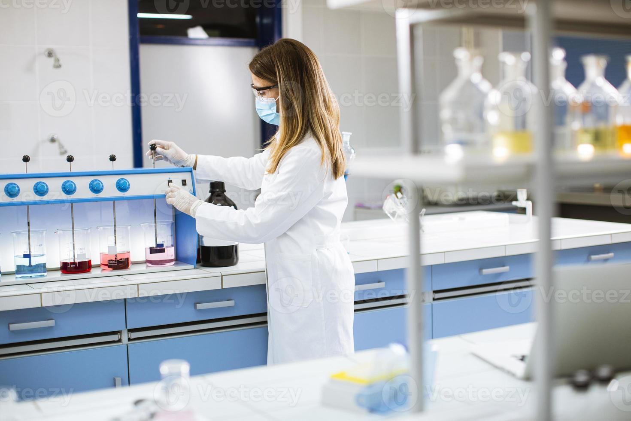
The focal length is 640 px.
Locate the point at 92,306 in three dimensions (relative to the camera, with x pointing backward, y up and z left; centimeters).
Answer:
(-207, -31, 72)

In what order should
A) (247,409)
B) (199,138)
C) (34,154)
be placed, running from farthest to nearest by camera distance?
(199,138), (34,154), (247,409)

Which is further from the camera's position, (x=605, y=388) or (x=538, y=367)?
(x=605, y=388)

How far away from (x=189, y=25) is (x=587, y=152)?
431cm

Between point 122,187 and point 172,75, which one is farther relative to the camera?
point 172,75

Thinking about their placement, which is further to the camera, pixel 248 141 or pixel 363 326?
pixel 248 141

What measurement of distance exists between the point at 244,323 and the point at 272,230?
435 millimetres

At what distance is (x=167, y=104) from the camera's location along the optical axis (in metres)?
4.71

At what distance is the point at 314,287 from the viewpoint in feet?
6.94

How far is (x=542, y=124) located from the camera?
0.89 meters

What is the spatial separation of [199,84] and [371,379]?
395cm

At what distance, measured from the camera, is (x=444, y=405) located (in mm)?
1175

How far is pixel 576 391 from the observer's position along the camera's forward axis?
4.01ft

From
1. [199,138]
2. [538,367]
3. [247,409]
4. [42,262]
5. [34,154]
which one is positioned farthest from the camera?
[199,138]

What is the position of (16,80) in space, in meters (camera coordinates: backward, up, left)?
(-4.00, 0.81, 1.87)

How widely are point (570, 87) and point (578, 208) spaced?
437cm

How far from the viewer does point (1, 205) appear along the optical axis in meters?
2.09

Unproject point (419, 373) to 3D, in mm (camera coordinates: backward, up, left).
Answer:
(-1104, -282, -179)

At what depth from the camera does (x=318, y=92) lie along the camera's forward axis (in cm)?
209

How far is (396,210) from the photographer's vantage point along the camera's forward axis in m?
3.14

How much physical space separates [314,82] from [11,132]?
8.85 feet

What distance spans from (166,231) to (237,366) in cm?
56

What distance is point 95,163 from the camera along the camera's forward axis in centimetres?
423
